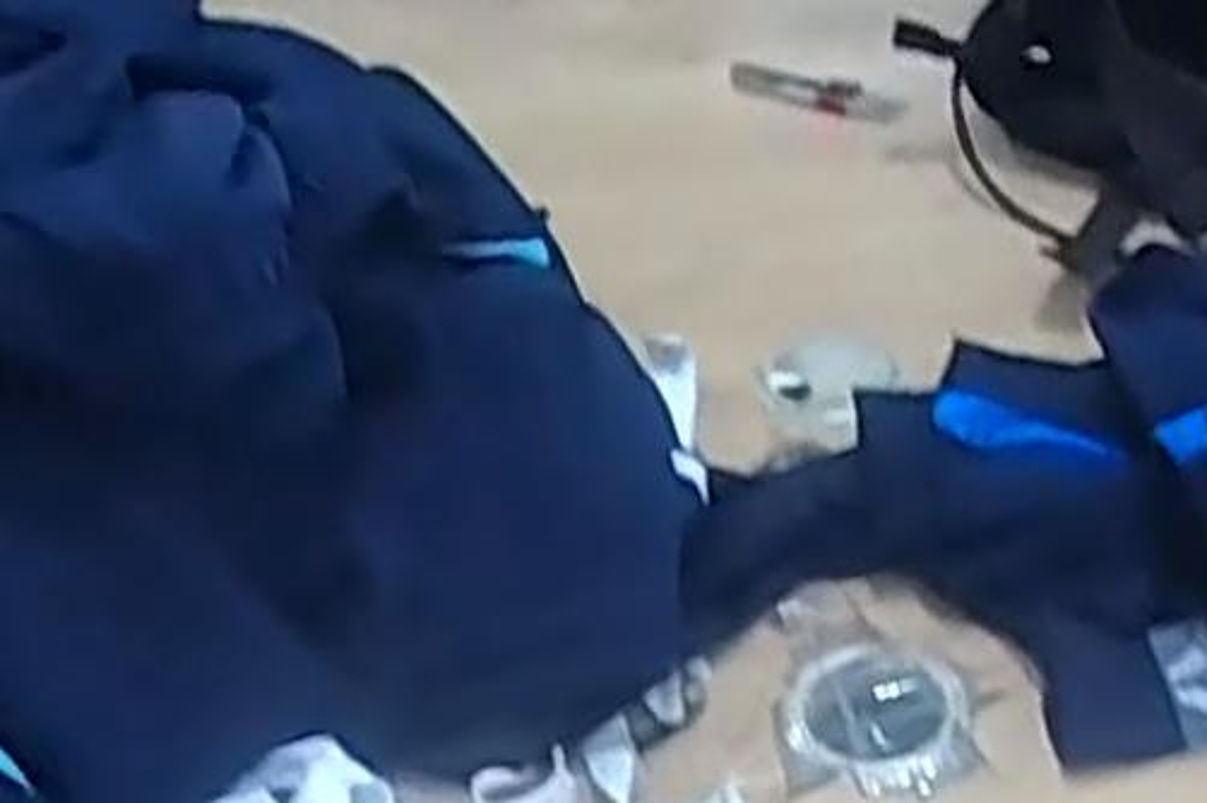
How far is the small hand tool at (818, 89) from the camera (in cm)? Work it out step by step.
Edge pixels: (729, 78), (907, 109)
True size across the view: about 9.7 cm
Size in the image = sqrt((907 - 729)^2 + (109 - 78)^2) = 181 px
Focal length: about 1800 px
Distance = focal length * true size / size in the image = 1800 * 9.7 / 181 = 96.5 cm
